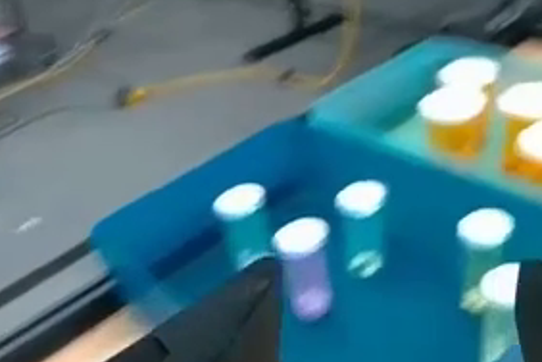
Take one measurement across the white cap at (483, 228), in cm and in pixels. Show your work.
Real span ~ 3.1 cm
Edges: (458, 228), (512, 228)
Span in the image = 512 - 458 = 54 px
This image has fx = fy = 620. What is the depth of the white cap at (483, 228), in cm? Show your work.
Depth = focal length * real span / span in the image = 620 * 3.1 / 54 = 35.6 cm
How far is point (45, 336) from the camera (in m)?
0.390
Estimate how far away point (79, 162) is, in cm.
241.6
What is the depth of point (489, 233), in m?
0.363
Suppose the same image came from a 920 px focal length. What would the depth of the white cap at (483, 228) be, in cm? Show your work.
Depth = focal length * real span / span in the image = 920 * 3.1 / 54 = 52.8 cm
